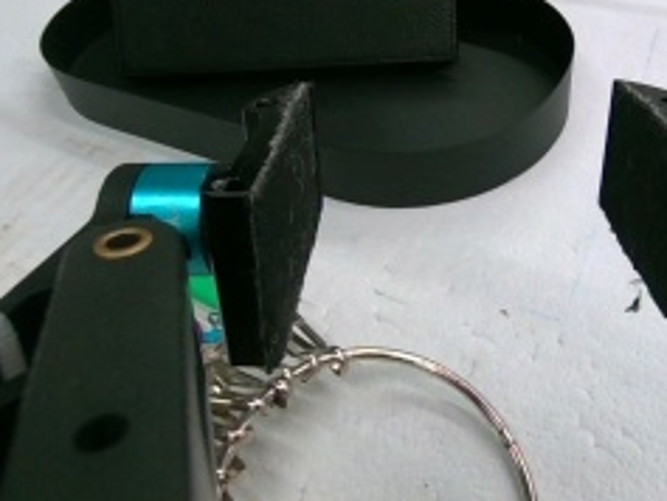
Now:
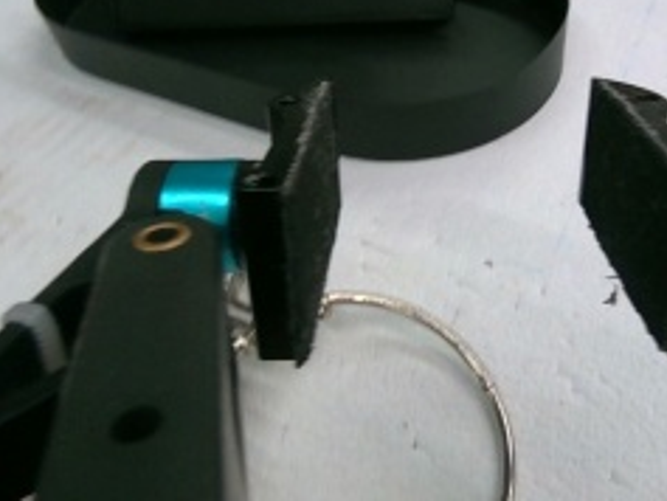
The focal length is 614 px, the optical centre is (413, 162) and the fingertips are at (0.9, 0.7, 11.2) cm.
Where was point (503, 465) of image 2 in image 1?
out of view
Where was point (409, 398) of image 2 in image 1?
[429, 456]
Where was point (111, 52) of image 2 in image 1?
[116, 98]
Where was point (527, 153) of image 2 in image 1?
[537, 197]
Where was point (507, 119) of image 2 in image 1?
[517, 162]
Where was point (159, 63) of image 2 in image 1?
[164, 109]
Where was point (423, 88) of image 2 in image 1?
[430, 131]
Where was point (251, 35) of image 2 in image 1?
[256, 78]
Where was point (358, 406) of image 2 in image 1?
[377, 466]
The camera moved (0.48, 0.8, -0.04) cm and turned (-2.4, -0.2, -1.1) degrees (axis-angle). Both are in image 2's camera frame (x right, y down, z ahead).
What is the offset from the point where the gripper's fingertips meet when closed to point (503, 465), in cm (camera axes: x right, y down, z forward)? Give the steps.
In image 1: out of view, so can't triangulate
Estimated depth ~ 16.3 cm
Right of the camera = (x - centre x) * depth / focal length = (503 - 413) * 16.3 / 614 = 2.4 cm
Down from the camera = (y - centre y) * depth / focal length = (465 - 162) * 16.3 / 614 = 8.0 cm
From the fingertips = (right, down, depth) - fingertips = (2.4, 8.0, 16.3) - (0.9, 0.7, 11.2) = (1.5, 7.3, 5.1) cm
Would closing now pinch that exact spot? no
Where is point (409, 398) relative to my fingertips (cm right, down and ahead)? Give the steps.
In image 1: (429, 456)
Lens distortion: small
Without the rotation = (429, 456) rotated by (2.4, 0.2, 1.1) degrees = (426, 425)
Shift in y = 425 - 398 = 27 px
Pixels from centre = 425 - 162 = 263 px
Depth = (focal length * move down - pixels from centre * move ahead) / shift = (614 * 0.8 - 263 * (-0.04)) / 27 = (491.2 - (-10.52)) / 27 = 501.72 / 27 = 18.6 cm
Right of the camera = (x - centre x) * depth / focal length = (409 - 413) * 18.6 / 614 = -0.1 cm
Down from the camera = (y - centre y) * depth / focal length = (398 - 162) * 18.6 / 614 = 7.1 cm
From the fingertips = (right, down, depth) - fingertips = (-0.1, 7.1, 18.6) - (0.9, 0.7, 11.2) = (-1.0, 6.4, 7.4) cm
Would closing now pinch that exact spot? no
